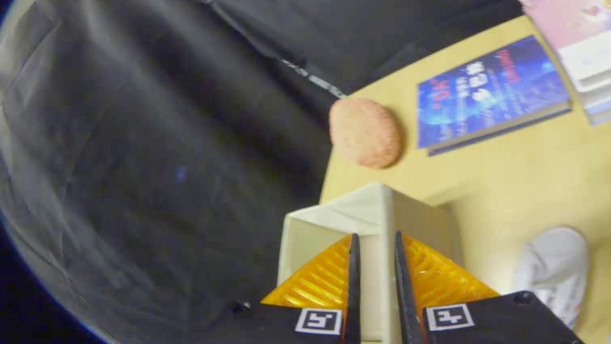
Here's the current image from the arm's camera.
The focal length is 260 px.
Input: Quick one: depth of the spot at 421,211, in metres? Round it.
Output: It's 0.30 metres away.
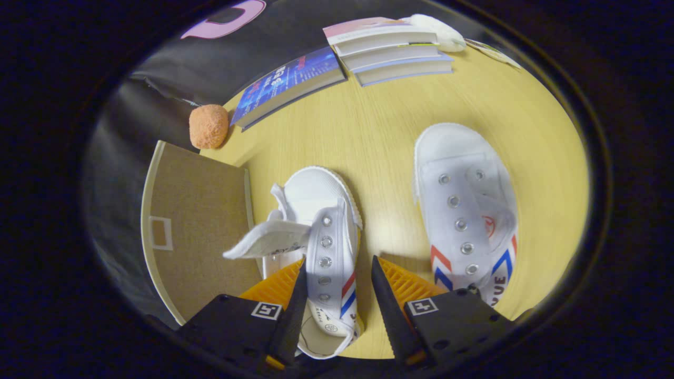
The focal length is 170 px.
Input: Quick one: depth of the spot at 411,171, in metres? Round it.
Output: It's 0.17 metres away.
